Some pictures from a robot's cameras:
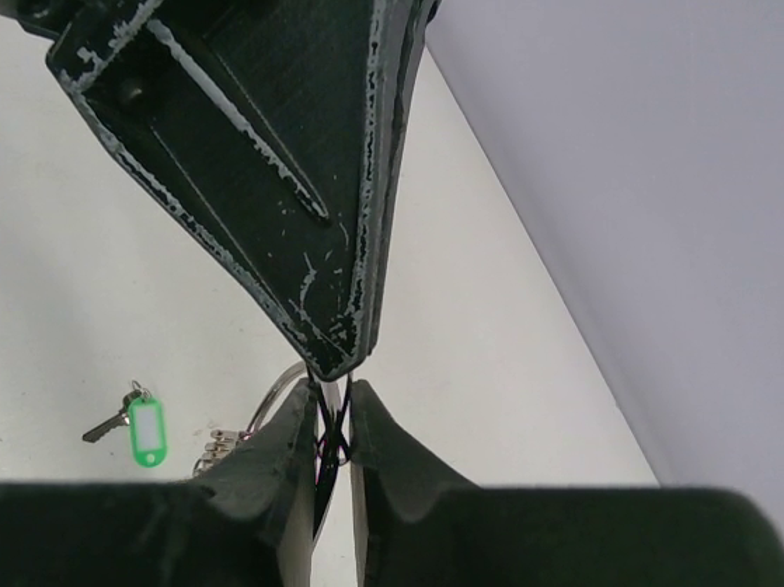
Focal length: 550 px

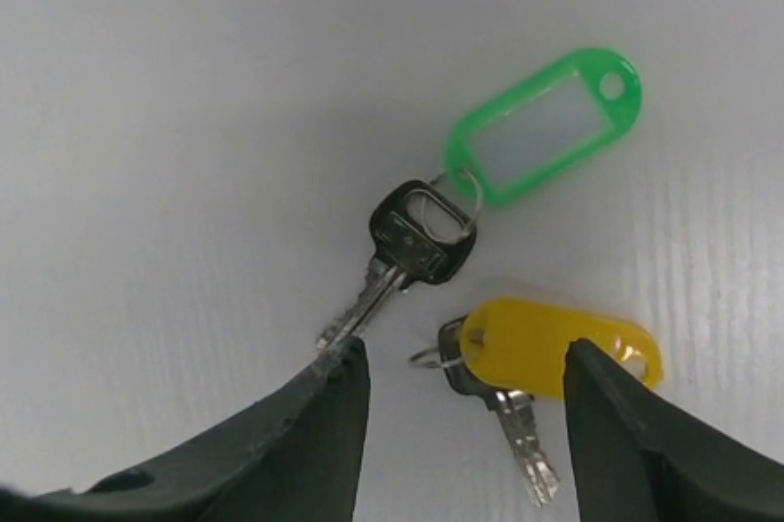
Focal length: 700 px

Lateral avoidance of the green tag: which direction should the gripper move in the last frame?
Left.

